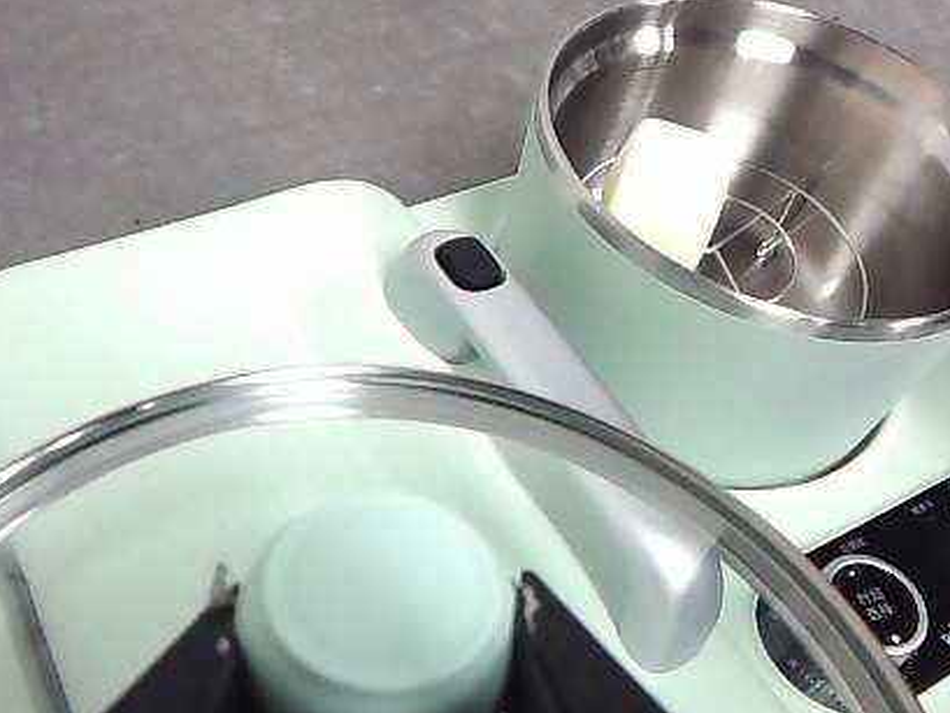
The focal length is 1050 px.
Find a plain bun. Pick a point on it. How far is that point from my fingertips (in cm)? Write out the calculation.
Where the fingertips would meet: pixel (379, 576), depth ≈ 13.3 cm
Plain bun: pixel (665, 189), depth ≈ 35.0 cm
Ahead = object depth - fingertip depth = 35.0 - 13.3 = 21.7 cm
Right of the fingertips ≈ 9.5 cm
Down from the fingertips ≈ -8.5 cm
Total distance = √(ahead² + right² + down²) = √(21.7² + 9.5² + (-8.5)²) = 25.2 cm
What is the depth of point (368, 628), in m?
0.099
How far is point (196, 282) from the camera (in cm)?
34.3
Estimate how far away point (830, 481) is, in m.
0.363
